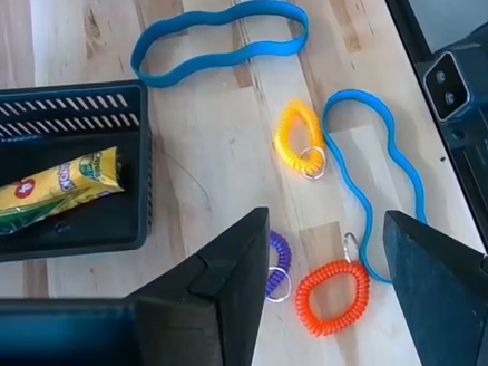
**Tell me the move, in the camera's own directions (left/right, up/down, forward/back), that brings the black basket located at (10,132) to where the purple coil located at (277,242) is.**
20.3 centimetres right / 8.1 centimetres down / 0.9 centimetres back

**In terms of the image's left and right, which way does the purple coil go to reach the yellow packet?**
left

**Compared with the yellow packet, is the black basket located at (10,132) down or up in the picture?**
up

